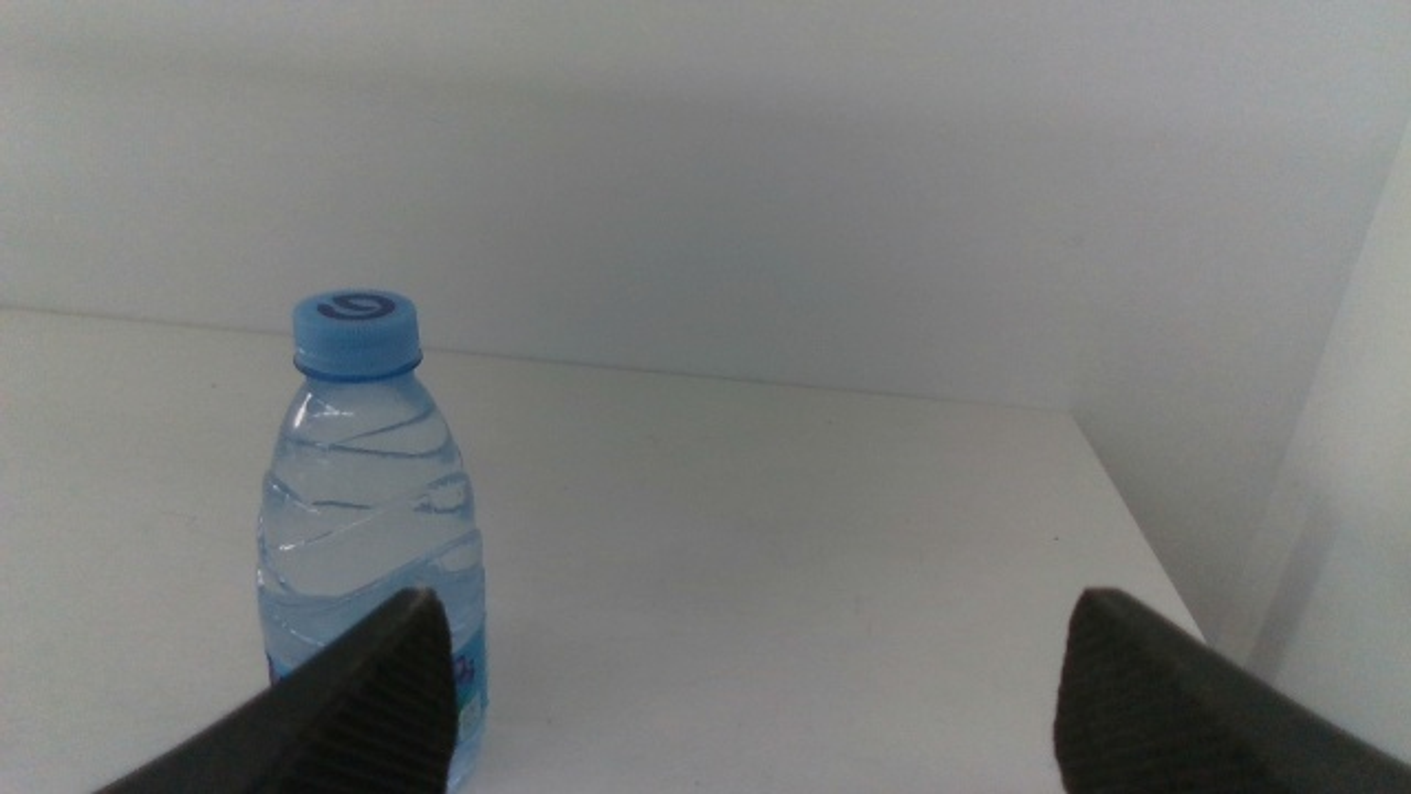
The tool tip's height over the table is 0.18m.
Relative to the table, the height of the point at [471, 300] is 0.04m.
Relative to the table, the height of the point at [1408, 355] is 0.09m.
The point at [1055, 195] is 0.14m above the table.
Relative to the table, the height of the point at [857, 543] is 0.00m.
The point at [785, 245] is 0.09m above the table.
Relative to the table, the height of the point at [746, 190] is 0.13m.
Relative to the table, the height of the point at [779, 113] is 0.17m.
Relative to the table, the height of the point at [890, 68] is 0.20m.
